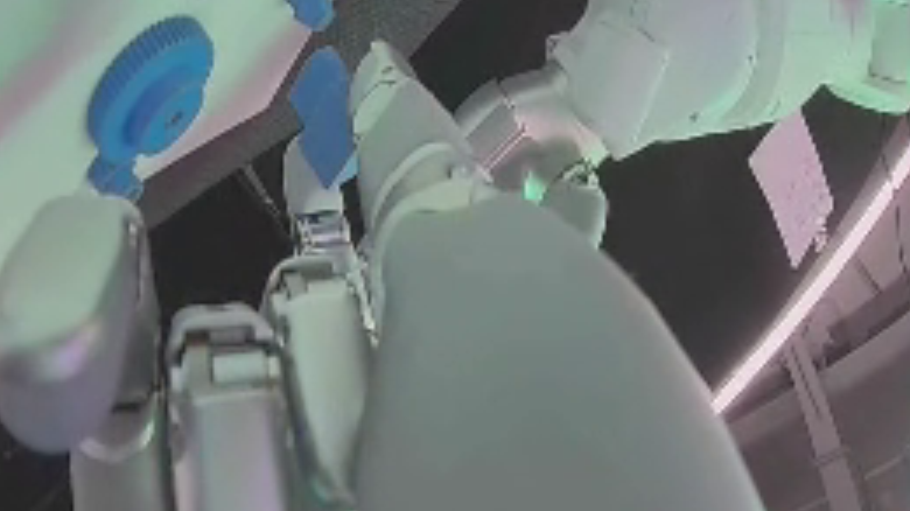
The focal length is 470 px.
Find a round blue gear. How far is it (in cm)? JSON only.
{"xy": [145, 99], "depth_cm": 16.0}
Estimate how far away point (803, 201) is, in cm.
101.1
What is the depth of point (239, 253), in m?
0.886
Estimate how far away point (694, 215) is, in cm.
102.7
